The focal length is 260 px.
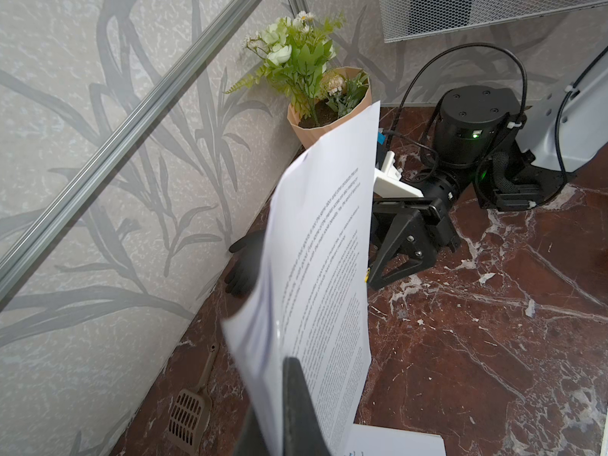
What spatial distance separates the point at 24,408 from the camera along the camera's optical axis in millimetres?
430

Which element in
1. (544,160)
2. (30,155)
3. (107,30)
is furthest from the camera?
(107,30)

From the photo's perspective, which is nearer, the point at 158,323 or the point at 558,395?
the point at 558,395

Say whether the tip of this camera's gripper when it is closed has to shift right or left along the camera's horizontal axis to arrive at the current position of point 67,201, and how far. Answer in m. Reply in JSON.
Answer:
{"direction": "left", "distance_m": 0.388}

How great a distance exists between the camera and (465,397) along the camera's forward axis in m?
0.405

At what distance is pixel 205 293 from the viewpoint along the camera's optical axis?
0.704 m

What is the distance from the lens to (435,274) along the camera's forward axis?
1.655 ft

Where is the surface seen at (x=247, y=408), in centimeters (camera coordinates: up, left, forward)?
(-33.9, 11.4, 50.6)

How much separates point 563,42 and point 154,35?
0.813m

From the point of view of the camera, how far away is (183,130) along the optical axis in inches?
21.80

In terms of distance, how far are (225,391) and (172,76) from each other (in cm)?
62.3

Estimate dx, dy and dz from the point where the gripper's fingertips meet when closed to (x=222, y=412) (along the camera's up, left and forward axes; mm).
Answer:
(-309, 163, 423)

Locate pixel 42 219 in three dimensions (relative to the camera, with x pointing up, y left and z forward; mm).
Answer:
(13, 420, 375)

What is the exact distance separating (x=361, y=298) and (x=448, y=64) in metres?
0.761

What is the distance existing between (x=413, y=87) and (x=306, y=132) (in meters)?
0.413

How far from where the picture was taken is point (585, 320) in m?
0.403

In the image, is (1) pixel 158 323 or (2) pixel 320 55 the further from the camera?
(1) pixel 158 323

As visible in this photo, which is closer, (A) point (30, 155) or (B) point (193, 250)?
(A) point (30, 155)

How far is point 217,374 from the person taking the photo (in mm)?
563

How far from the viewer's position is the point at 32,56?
13.55 inches

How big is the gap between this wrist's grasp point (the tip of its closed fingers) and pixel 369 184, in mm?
92

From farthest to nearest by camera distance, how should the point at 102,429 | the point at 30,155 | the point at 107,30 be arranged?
1. the point at 102,429
2. the point at 107,30
3. the point at 30,155

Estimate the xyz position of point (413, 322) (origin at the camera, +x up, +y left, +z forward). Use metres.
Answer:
(-0.159, -0.194, 0.479)

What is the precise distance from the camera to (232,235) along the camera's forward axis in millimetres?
738

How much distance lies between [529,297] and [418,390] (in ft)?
0.734

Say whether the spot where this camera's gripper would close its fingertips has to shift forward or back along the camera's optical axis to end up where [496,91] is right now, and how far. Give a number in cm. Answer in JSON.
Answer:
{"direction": "forward", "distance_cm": 18.1}

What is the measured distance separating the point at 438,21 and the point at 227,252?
0.694 meters
